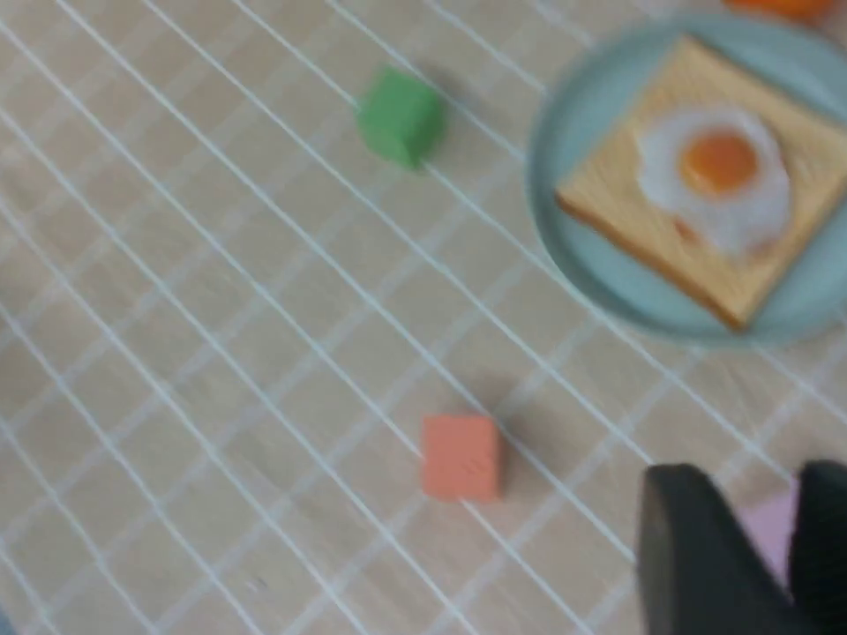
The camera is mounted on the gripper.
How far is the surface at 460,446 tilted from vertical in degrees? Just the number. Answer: 90
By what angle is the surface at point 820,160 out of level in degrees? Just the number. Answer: 2
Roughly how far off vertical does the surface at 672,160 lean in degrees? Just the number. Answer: 52
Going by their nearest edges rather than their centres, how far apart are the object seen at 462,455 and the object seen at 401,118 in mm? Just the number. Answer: 151
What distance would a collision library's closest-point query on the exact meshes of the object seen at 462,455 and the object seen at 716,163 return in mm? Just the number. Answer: 152
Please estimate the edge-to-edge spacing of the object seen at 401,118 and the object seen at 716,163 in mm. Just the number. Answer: 132
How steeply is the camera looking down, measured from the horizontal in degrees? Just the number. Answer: 69
